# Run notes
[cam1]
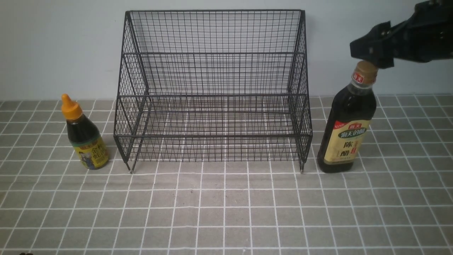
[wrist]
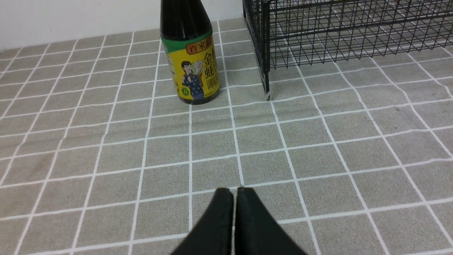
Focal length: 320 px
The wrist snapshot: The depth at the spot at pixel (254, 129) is 34.4 cm.
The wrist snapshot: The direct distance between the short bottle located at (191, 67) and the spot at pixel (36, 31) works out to 36.8 cm.
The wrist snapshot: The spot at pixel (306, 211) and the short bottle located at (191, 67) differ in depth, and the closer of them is the spot at pixel (306, 211).
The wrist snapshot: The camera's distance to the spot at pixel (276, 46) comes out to 47.2 cm.
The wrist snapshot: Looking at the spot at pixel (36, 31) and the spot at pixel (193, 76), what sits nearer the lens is the spot at pixel (193, 76).
